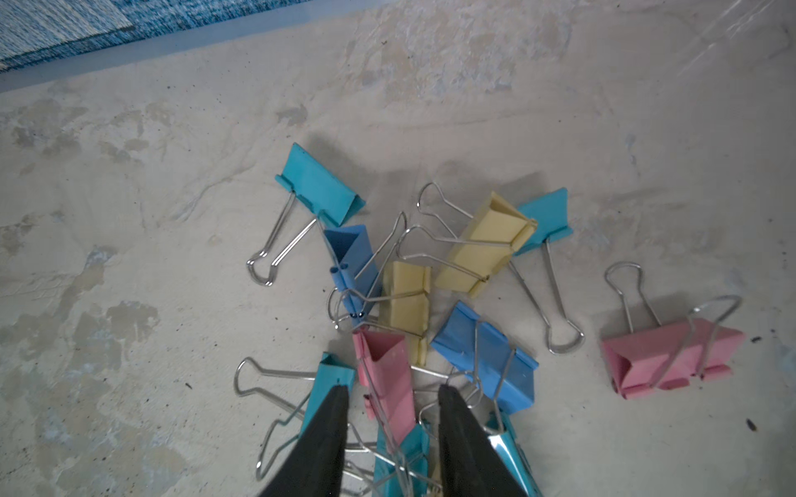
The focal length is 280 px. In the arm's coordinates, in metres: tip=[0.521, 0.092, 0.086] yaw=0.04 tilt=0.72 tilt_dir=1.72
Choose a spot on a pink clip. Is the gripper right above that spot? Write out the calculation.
Pink clip: pixel (385, 374)
Going straight down, the gripper lands at: (402, 384)
Offset right in the image ≈ -0.007 m
Offset up in the image ≈ 0.004 m
Image right, in the arm's axes = (cos(yaw), sin(yaw)) = (cos(0.04), sin(0.04)) = (0.999, 0.040)
Image up, in the arm's axes = (-sin(yaw), cos(yaw)) = (-0.040, 0.999)
Move = offset right · image right + offset up · image up = -0.007 · (0.999, 0.040) + 0.004 · (-0.040, 0.999) = (-0.007, 0.004) m
Target = tip + move = (0.521, 0.092) + (-0.007, 0.004) = (0.514, 0.096) m
Length of the move = √((-0.007)² + 0.004²) = 0.008 m
Lined up (within 0.02 m)? 0.008 < 0.02, so yes
